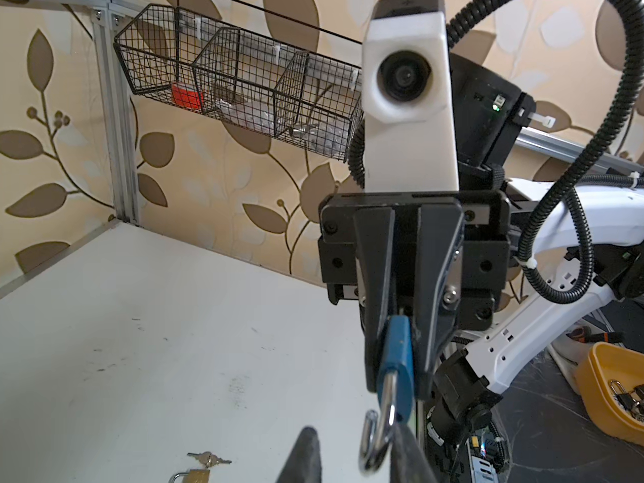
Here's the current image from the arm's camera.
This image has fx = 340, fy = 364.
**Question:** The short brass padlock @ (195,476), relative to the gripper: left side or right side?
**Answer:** left

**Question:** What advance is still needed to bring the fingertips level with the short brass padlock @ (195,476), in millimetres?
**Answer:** 202

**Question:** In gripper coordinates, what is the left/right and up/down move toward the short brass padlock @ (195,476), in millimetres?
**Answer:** 201 to the left, then 337 down

